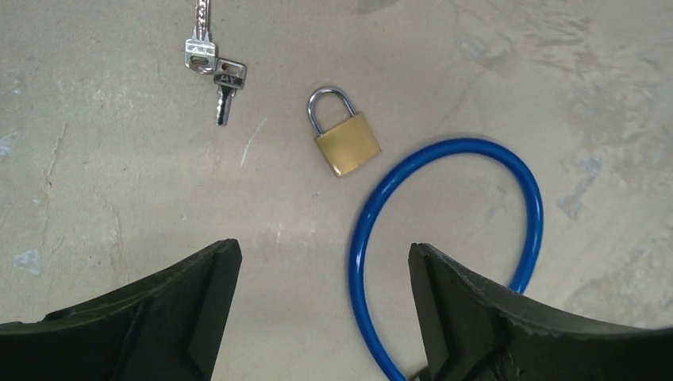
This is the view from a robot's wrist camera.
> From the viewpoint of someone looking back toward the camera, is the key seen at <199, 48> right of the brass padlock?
yes
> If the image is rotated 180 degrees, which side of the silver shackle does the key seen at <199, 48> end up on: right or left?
right
